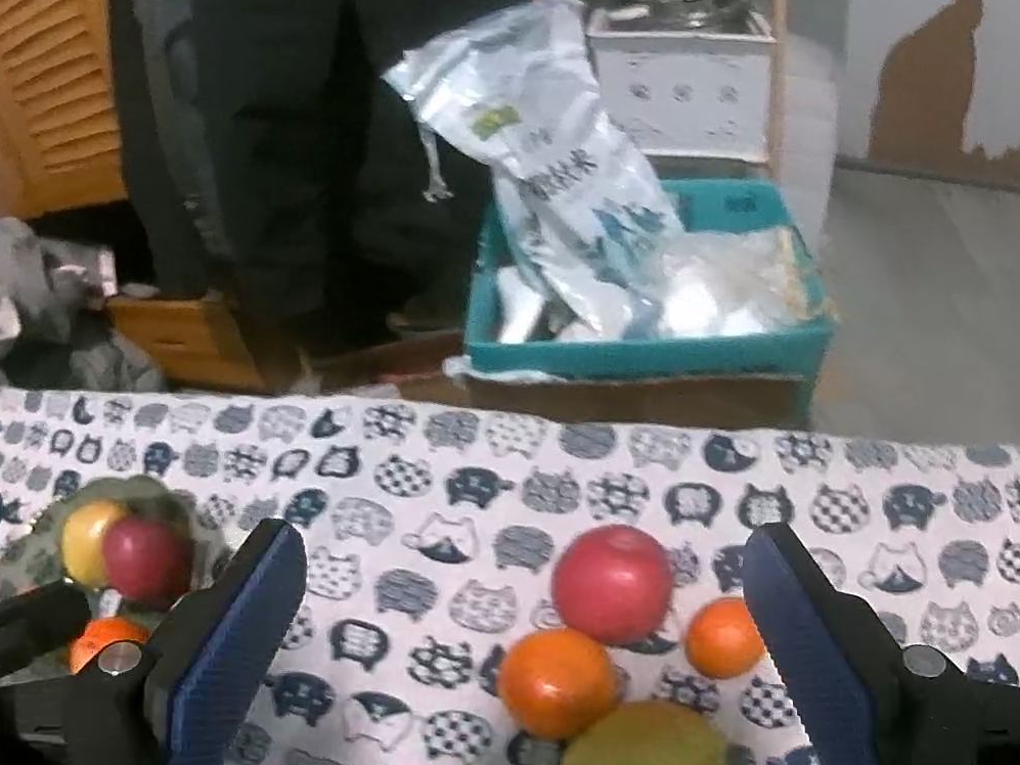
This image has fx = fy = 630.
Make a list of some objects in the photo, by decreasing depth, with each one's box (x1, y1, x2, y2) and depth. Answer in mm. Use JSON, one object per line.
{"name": "teal plastic bin", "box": [465, 179, 835, 394], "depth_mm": 730}
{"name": "white storage box", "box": [587, 9, 775, 164], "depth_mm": 694}
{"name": "white plastic bag", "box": [639, 226, 826, 339], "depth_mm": 590}
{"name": "yellow mango", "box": [60, 499, 130, 588], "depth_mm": 389}
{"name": "red apple", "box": [102, 514, 192, 604], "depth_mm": 364}
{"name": "red apple", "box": [552, 526, 673, 645], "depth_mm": 326}
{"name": "orange fruit", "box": [683, 596, 765, 679], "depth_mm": 315}
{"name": "orange fruit", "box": [497, 628, 619, 740], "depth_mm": 297}

